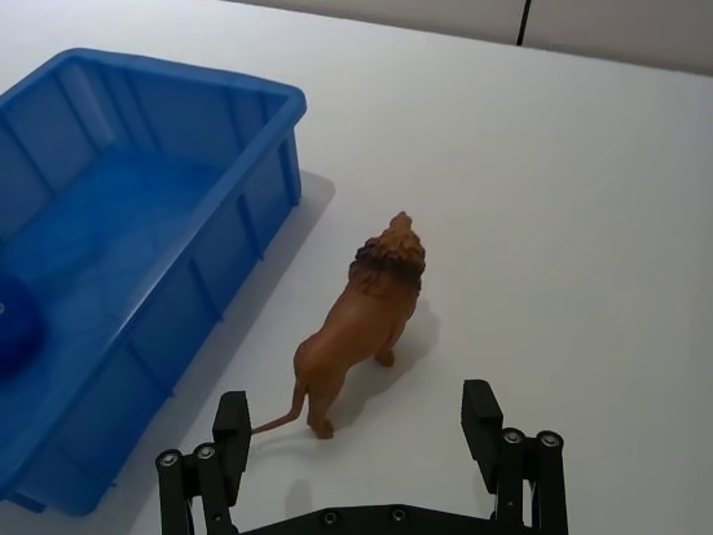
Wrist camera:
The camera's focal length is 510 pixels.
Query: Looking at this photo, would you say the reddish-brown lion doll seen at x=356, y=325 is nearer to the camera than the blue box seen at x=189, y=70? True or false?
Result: true
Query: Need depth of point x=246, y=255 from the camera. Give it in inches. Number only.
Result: 11.5
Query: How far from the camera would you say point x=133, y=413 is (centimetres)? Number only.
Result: 22.9
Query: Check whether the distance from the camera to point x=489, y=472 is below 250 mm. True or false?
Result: true
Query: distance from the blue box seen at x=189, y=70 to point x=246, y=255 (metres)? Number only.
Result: 0.122
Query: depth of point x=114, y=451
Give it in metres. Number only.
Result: 0.224
